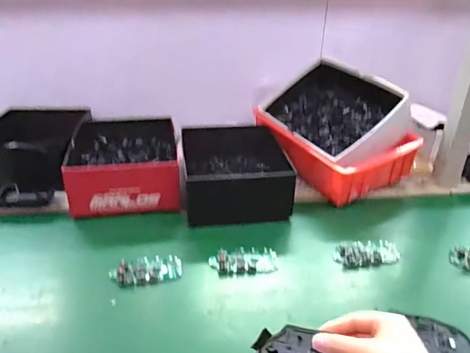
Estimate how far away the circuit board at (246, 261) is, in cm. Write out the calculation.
Edge pixels: (208, 262), (277, 259)
Actual size: about 10.3 cm
Apparent size = sqrt((277 - 208)^2 + (262 - 259)^2) = 69 px
Focal length: about 410 px
Depth = focal length * actual size / apparent size = 410 * 10.3 / 69 = 61.2 cm
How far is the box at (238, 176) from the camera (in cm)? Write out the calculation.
Edge pixels: (185, 176), (296, 176)
Actual size: about 20.7 cm
Apparent size = 296 - 185 = 111 px
Depth = focal length * actual size / apparent size = 410 * 20.7 / 111 = 76.5 cm
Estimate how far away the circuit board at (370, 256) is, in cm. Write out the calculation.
Edge pixels: (332, 257), (398, 249)
Actual size: about 10.1 cm
Apparent size = sqrt((398 - 332)^2 + (257 - 249)^2) = 66 px
Depth = focal length * actual size / apparent size = 410 * 10.1 / 66 = 62.7 cm
